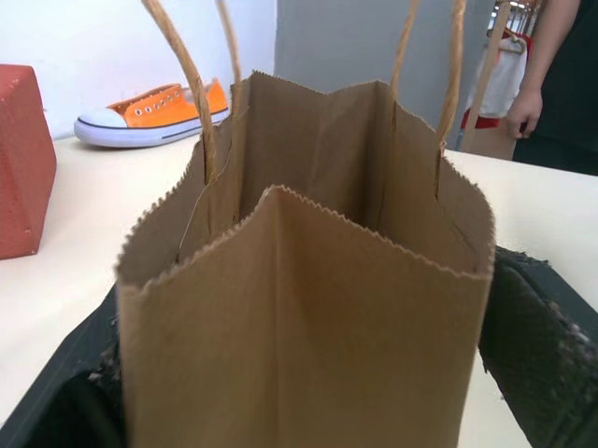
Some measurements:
true distance pixel x=337, y=312 to pixel x=157, y=334: 3.4 cm.
viewer distance to pixel x=455, y=346: 6.0 cm.
distance from pixel x=553, y=315 to pixel x=53, y=256: 34.5 cm.
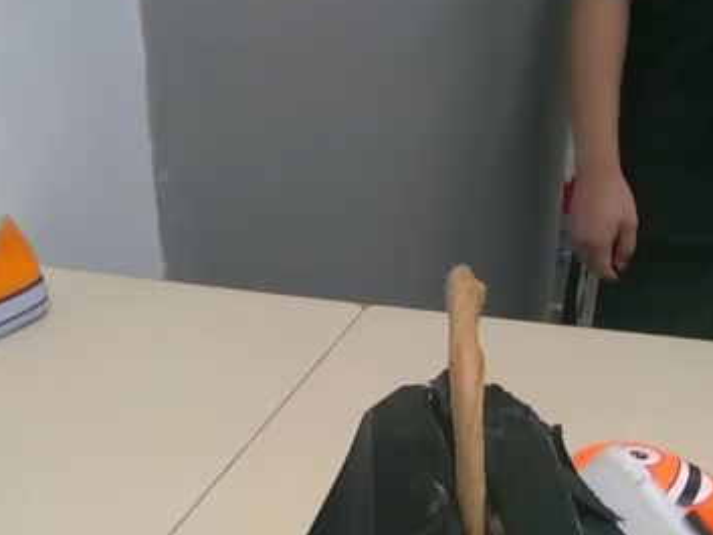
true distance pixel x=522, y=114 to pixel x=447, y=473: 92.3 cm.
viewer distance to pixel x=570, y=49: 85.4 cm.
distance from pixel x=570, y=49 to pixel x=475, y=384: 84.0 cm.
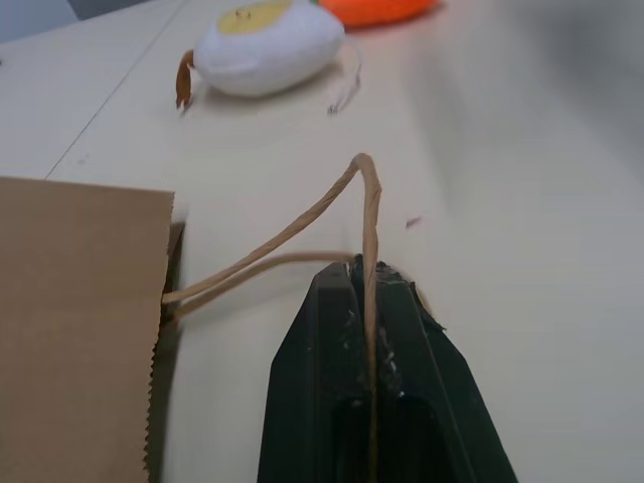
true distance pixel x=352, y=68 to pixel x=430, y=93: 6.2 cm.
viewer distance to pixel x=169, y=422: 12.2 cm.
distance from pixel x=169, y=422 to pixel x=192, y=354: 2.2 cm.
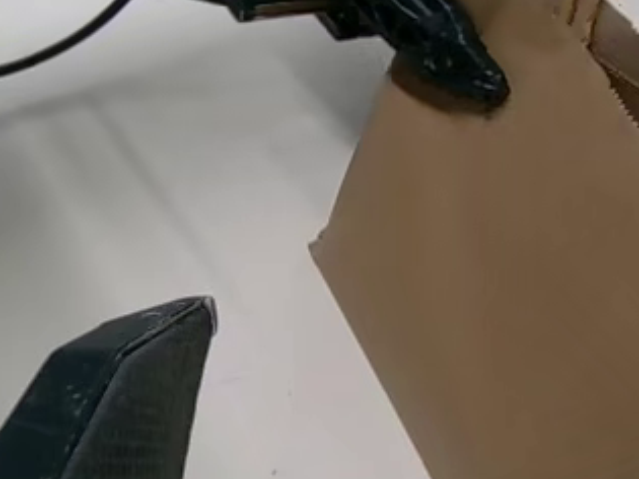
true distance pixel x=274, y=157 to pixel x=455, y=352: 15.3 cm.
viewer distance to pixel x=274, y=157: 37.5 cm.
distance from pixel x=431, y=299 to pixel x=337, y=390: 6.1 cm.
